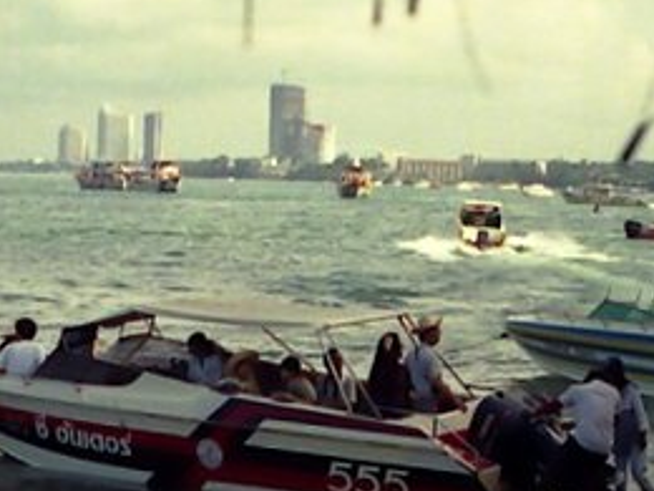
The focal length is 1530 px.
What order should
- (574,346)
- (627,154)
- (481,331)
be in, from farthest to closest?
(481,331) > (574,346) > (627,154)

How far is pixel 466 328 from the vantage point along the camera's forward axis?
39.4m

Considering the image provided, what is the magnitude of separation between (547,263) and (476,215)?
8186mm

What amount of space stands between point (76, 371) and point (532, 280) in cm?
4336

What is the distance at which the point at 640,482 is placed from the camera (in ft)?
53.8

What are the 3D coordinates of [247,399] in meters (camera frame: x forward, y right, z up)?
(15.63, -0.81, -1.57)

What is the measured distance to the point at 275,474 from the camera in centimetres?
1564

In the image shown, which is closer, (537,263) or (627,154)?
(627,154)

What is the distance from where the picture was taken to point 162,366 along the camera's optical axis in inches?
641

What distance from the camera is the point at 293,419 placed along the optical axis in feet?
50.7

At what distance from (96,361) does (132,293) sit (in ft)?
113

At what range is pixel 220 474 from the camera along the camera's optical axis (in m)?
15.8

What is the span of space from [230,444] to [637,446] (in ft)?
14.1

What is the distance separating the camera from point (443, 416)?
51.6 feet

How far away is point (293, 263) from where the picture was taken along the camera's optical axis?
232 feet

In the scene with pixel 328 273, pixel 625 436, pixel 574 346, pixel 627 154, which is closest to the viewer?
pixel 627 154

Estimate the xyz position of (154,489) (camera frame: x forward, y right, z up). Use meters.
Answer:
(16.18, -1.84, -2.60)

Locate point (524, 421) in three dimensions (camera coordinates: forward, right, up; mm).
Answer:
(15357, 1973, -1764)

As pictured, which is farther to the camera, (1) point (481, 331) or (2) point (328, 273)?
(2) point (328, 273)

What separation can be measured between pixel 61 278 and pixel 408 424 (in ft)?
139

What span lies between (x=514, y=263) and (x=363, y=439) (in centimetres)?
5602

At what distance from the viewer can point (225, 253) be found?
7682cm

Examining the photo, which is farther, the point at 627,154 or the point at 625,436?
the point at 625,436
